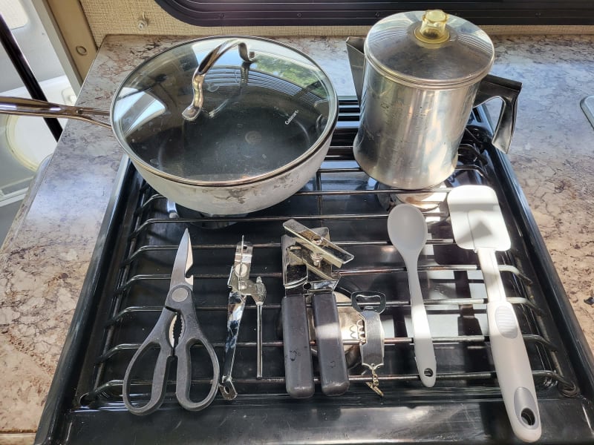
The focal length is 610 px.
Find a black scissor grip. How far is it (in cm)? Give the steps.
Location: (185, 360)
Edge pixels: (188, 298), (196, 409)
Span in the image = √((196 − 188)² + (409 − 298)²) = 111 px
Real span ≈ 11.1 cm
Depth = focal length × real span ÷ span in the image = 610 × 11.1 ÷ 111 = 61.0 cm
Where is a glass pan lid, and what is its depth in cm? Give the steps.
Location: (230, 112)
Edge pixels: (114, 121), (337, 103)
Span in the image = √((337 − 114)² + (121 − 103)²) = 224 px
Real span ≈ 24.9 cm
Depth = focal length × real span ÷ span in the image = 610 × 24.9 ÷ 224 = 67.8 cm
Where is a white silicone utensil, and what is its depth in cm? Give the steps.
Location: (410, 251)
Edge pixels: (402, 204), (429, 386)
Span in the image = √((429 − 402)² + (386 − 204)²) = 184 px
Real span ≈ 21.3 cm
Depth = focal length × real span ÷ span in the image = 610 × 21.3 ÷ 184 = 70.6 cm
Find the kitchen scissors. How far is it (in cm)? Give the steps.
Location: (174, 344)
Edge pixels: (154, 411), (186, 228)
Span in the image = √((186 − 154)² + (411 − 228)²) = 186 px
Real span ≈ 18.8 cm
Depth = focal length × real span ÷ span in the image = 610 × 18.8 ÷ 186 = 61.7 cm
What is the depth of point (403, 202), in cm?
75.9
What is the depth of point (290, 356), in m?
0.604
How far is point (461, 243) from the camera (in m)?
0.700
